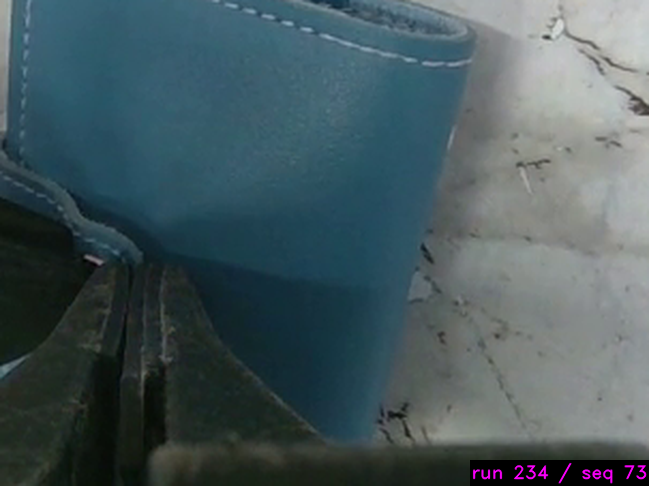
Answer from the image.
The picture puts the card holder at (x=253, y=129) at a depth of 13.4 cm.
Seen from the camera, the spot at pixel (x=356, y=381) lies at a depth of 14.5 cm.
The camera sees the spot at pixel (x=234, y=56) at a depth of 13.1 cm.
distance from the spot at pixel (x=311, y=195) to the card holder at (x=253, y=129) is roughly 1.3 cm
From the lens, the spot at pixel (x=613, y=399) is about 14.4 cm away.
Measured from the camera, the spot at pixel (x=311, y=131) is 13.1 cm away.
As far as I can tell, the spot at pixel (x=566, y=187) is 13.4 cm from the camera.
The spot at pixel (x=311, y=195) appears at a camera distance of 13.4 cm.
